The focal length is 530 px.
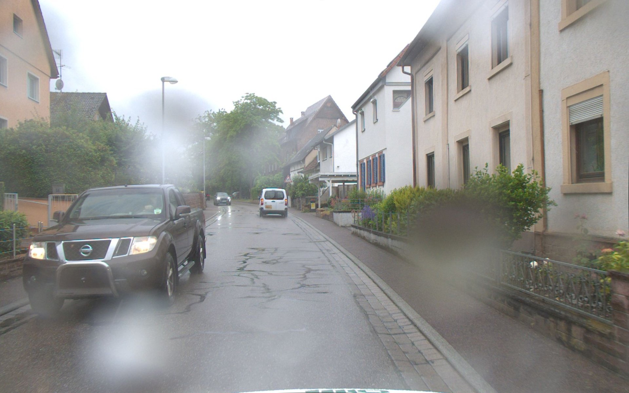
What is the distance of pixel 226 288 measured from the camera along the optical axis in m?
8.75

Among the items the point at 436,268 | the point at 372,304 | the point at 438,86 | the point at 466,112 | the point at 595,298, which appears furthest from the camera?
the point at 438,86

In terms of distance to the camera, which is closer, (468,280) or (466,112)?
(468,280)

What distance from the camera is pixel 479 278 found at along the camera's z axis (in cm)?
756

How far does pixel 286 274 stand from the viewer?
10.3 metres

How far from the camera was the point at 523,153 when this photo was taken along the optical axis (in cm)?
1069

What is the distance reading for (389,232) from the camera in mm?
14209

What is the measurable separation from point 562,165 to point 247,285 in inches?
228

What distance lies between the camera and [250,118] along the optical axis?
76.9 metres

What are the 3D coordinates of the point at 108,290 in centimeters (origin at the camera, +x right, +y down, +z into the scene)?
(-265, 116, 665)

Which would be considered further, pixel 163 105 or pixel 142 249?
pixel 163 105

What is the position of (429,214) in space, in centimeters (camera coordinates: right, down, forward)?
(244, 45, 1172)

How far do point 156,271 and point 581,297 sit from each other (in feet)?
16.4

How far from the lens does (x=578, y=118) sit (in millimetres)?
8677

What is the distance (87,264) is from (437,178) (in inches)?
508

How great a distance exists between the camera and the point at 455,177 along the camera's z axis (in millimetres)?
15441

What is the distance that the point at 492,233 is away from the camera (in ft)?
27.8

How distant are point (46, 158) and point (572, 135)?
15689 mm

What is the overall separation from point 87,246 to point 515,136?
850cm

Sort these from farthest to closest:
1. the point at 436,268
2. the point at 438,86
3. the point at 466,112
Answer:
the point at 438,86 → the point at 466,112 → the point at 436,268

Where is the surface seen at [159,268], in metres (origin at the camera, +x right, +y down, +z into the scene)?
(-2.10, 0.93, 6.93)

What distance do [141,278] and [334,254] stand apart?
7.83 m

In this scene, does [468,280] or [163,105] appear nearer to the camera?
[468,280]
